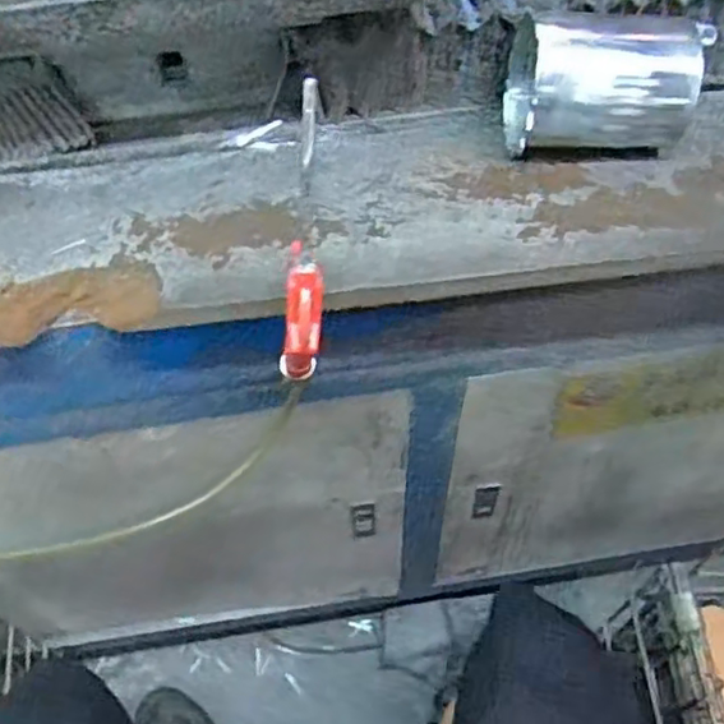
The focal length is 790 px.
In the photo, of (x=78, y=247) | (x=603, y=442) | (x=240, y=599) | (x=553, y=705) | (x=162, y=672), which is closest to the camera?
(x=78, y=247)

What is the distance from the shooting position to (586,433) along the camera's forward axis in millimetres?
757

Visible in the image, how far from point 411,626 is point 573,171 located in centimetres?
79.5

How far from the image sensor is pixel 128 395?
571mm

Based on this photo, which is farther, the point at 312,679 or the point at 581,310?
the point at 312,679

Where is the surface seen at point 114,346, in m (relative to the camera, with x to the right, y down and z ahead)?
(-0.165, -0.010, 0.524)

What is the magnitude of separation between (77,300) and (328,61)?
0.243m

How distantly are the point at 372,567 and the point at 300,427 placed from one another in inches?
16.36

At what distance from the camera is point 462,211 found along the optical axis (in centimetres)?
53.8

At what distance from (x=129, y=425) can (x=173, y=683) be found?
0.681 m

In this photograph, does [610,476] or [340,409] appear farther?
[610,476]

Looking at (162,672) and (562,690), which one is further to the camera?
(162,672)

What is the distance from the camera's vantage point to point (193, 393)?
1.909 feet

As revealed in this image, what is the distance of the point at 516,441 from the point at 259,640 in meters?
0.618

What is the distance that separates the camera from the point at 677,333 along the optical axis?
0.611 m

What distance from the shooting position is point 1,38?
475 mm

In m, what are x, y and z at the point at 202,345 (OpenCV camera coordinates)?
(-0.108, -0.011, 0.534)

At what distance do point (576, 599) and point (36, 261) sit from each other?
1031 millimetres

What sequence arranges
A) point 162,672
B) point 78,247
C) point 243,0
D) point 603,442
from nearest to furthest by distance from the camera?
point 243,0 → point 78,247 → point 603,442 → point 162,672

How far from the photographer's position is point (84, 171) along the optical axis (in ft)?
1.936

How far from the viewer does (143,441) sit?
646 mm

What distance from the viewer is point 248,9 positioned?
1.595ft

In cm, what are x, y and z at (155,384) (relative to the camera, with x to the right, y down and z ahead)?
(-14.8, 1.6, 56.5)
